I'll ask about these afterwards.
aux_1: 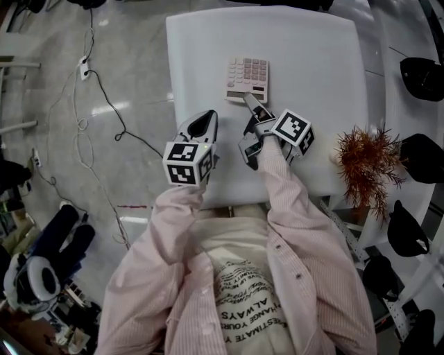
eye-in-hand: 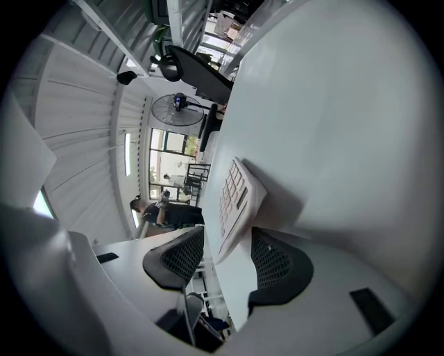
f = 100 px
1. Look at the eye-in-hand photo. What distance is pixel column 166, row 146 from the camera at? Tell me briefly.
Pixel column 166, row 146 sits 4.14 metres from the camera.
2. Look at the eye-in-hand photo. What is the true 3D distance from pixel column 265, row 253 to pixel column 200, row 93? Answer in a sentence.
The 3D distance between pixel column 265, row 253 and pixel column 200, row 93 comes to 4.56 metres.
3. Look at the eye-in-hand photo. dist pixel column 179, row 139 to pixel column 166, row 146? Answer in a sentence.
distance from pixel column 179, row 139 to pixel column 166, row 146 is roughly 0.65 metres
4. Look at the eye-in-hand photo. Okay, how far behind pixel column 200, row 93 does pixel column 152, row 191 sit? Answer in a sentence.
The camera's distance to pixel column 152, row 191 is greater than its distance to pixel column 200, row 93 by 1.35 metres.
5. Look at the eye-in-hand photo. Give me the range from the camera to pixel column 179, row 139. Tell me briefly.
The depth of pixel column 179, row 139 is 4.18 metres.
